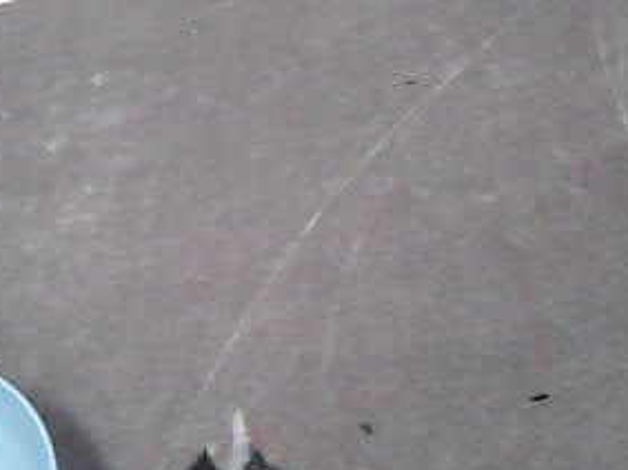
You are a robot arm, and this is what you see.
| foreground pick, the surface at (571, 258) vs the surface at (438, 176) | surface at (571, 258) |
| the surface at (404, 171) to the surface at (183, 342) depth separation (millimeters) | 80 |
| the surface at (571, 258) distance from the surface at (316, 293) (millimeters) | 91 |
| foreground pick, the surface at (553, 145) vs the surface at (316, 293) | surface at (316, 293) |
